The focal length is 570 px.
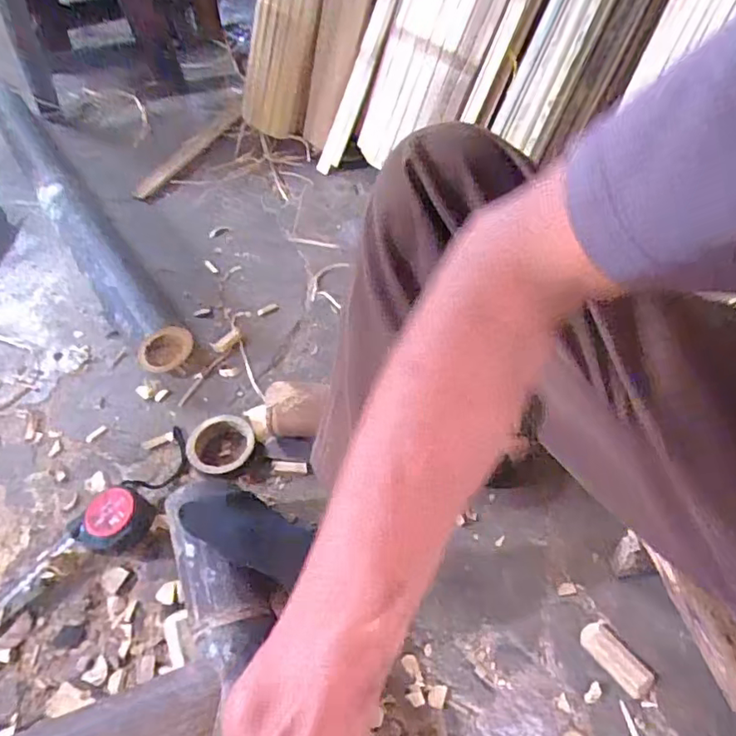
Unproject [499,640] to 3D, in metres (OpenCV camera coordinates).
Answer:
(0.133, 0.274, 0.578)

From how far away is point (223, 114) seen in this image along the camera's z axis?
1290 millimetres

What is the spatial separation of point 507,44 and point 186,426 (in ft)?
2.503

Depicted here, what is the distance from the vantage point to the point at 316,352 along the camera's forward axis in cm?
83.0

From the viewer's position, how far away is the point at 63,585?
633 mm

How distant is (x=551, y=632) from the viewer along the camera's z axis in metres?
0.580

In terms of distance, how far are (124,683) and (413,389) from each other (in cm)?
51.8

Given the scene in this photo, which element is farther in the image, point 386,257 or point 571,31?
point 571,31

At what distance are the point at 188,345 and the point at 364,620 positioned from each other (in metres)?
0.679

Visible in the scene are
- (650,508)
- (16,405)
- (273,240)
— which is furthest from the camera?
(273,240)

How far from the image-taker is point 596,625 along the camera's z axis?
1.899ft

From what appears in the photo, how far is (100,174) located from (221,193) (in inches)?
16.07

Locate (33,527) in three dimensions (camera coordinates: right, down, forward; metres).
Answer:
(-0.398, 0.189, 0.682)

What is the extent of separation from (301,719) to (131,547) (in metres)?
0.528

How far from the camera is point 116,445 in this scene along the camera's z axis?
0.748 metres

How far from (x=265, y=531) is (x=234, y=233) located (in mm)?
605

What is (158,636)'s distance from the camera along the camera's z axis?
0.596 meters

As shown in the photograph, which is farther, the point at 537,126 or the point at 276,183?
the point at 276,183

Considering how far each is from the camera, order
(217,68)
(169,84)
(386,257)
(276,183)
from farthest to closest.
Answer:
1. (217,68)
2. (169,84)
3. (276,183)
4. (386,257)

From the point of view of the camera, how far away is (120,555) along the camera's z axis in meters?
0.652

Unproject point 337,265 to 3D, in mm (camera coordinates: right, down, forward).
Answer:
(-49, -167, 931)

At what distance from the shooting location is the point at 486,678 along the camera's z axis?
0.557 metres

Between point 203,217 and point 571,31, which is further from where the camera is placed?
point 203,217
